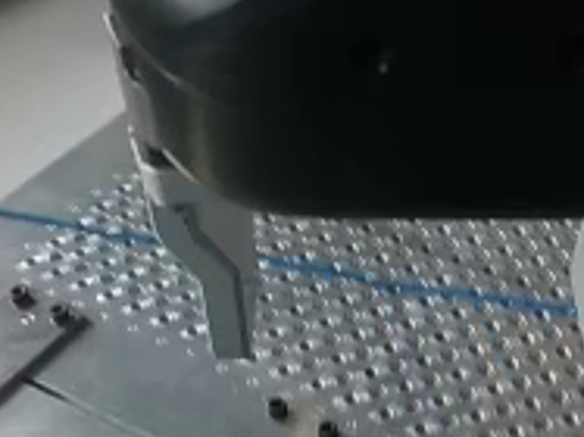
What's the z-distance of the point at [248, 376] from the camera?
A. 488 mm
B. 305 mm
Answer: A
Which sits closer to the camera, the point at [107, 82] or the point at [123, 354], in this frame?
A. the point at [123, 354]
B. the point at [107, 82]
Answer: A
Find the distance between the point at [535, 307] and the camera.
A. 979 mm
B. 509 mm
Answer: B
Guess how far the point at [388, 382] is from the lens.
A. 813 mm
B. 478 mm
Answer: B
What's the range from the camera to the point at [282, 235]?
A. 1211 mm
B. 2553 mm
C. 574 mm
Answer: C
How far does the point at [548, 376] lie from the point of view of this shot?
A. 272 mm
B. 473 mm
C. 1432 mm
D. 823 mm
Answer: B
